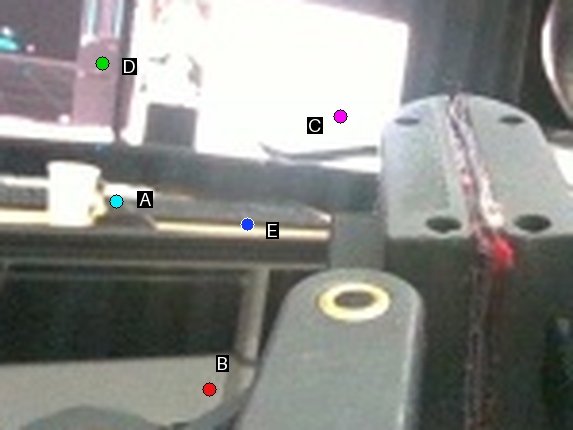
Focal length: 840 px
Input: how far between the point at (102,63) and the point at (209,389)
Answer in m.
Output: 0.72 meters.
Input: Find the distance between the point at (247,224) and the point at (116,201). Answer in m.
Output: 0.26 meters.
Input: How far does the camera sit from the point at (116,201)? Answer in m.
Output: 1.58 meters.
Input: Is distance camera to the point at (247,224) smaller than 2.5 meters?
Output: Yes.
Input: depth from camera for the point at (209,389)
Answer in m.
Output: 1.84 meters.
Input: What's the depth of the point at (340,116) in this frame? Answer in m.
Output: 1.83 meters.
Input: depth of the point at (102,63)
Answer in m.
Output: 1.64 meters.
